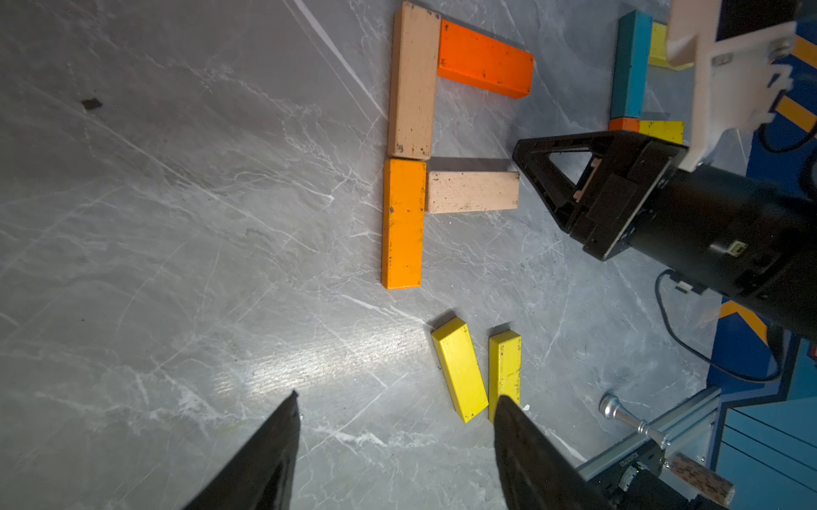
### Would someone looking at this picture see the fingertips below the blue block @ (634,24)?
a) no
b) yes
b) yes

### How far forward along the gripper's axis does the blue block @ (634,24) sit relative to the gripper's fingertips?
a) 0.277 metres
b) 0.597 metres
a) 0.277 metres

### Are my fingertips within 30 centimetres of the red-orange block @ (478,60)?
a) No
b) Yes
b) Yes

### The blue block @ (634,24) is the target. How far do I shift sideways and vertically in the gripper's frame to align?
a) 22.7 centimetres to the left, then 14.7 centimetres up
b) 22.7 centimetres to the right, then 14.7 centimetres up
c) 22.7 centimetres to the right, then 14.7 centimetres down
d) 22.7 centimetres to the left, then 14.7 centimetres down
b) 22.7 centimetres to the right, then 14.7 centimetres up

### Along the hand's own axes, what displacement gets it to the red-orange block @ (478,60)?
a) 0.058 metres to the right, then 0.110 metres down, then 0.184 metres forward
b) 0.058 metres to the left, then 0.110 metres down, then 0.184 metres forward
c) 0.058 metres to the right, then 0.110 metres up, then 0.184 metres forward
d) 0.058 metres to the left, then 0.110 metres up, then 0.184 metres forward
c) 0.058 metres to the right, then 0.110 metres up, then 0.184 metres forward

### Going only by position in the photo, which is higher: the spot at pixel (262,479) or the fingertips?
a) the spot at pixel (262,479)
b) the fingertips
b) the fingertips

